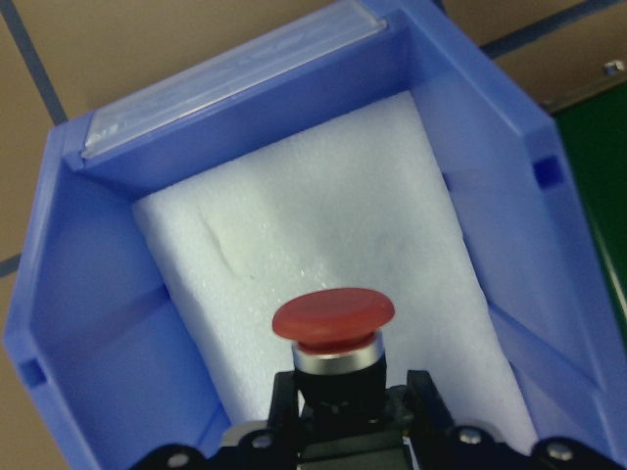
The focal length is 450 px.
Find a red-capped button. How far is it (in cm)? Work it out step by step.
Position in the image: (334, 320)
Opposite edges: (274, 329), (394, 312)
Span in the image = sqrt((394 - 274)^2 + (329 - 312)^2) = 121 px
Actual span: about 3.7 cm
Distance = focal length * actual span / span in the image = 450 * 3.7 / 121 = 13.8 cm
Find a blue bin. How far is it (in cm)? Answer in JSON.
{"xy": [105, 356], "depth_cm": 19.4}
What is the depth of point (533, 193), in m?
0.154
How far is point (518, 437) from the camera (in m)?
0.270
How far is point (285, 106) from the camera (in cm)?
23.2
